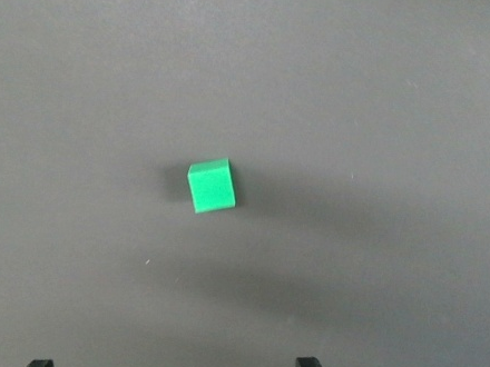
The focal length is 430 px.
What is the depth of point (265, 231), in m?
0.417
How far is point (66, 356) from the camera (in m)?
0.474
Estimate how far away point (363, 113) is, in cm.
37.6
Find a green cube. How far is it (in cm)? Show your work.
Location: (208, 177)
Edges: (207, 161), (215, 209)
Apparent size = √((215 − 207)² + (209 − 161)²) = 49 px
Real size ≈ 4.4 cm
Distance = focal length × real size ÷ apparent size = 430 × 4.4 ÷ 49 = 38.6 cm
